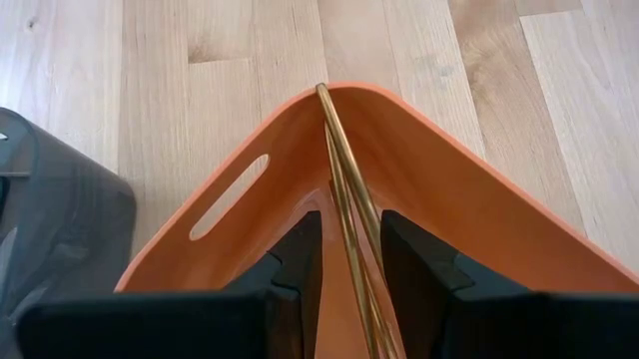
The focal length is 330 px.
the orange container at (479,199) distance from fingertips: 6.7 centimetres.
